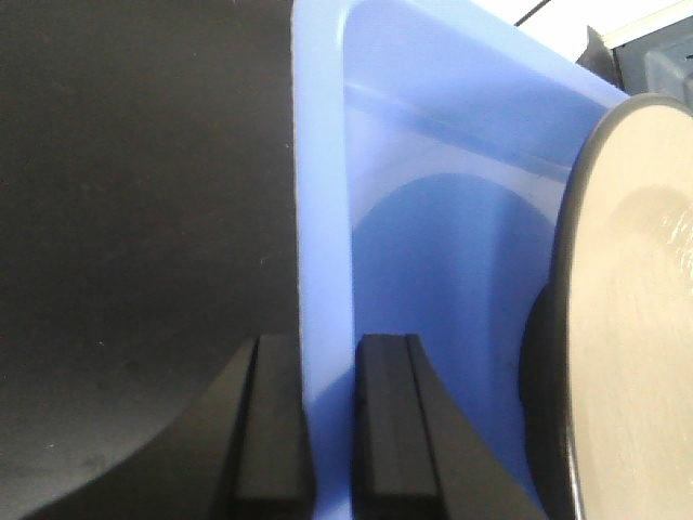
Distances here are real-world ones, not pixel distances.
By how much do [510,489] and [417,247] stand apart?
0.122 m

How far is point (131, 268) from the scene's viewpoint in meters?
0.333

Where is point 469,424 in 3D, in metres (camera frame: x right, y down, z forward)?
(0.020, 0.027, 0.080)

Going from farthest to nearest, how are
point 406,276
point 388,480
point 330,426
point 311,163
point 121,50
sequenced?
point 121,50
point 406,276
point 311,163
point 330,426
point 388,480

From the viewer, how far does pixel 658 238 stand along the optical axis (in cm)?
21.0

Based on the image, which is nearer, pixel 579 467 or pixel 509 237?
pixel 579 467

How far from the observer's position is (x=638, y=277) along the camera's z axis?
205 millimetres

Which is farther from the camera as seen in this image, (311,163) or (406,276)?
(406,276)

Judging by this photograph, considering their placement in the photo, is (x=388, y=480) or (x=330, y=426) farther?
(x=330, y=426)

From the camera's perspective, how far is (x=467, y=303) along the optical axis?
0.194m

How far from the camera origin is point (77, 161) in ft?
1.070

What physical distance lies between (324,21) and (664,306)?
18.1 centimetres

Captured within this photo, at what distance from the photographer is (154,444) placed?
71 mm

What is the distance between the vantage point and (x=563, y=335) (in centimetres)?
12.7

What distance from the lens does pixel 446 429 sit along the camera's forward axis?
0.078m

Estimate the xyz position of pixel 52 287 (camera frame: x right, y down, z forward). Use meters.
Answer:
(-0.159, 0.027, 0.303)

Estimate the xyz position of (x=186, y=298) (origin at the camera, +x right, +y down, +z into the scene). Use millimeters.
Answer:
(-97, 39, 351)

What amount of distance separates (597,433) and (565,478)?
0.058m

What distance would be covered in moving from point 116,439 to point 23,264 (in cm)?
11.1

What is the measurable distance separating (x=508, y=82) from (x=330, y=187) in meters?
0.100

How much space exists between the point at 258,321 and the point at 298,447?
0.307 meters

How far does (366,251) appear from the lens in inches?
6.71

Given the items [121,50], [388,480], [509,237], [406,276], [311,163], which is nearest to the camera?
[388,480]
